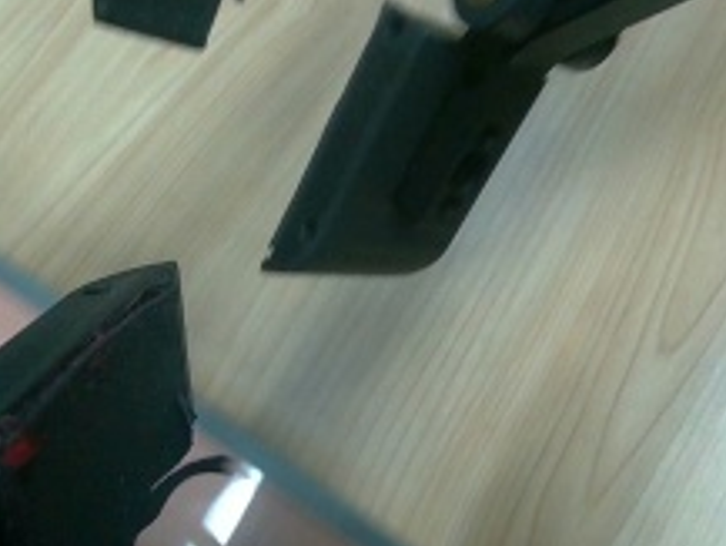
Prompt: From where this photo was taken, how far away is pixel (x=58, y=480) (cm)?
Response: Approx. 6.9 cm

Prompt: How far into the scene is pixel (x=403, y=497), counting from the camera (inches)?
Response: Approx. 8.4 in

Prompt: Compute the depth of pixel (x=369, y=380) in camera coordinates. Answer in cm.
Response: Approx. 23.0 cm

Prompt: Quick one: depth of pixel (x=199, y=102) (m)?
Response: Approx. 0.291 m

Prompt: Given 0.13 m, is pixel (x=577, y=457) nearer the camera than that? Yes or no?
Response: No

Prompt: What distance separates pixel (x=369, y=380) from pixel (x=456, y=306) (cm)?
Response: Approx. 3.6 cm

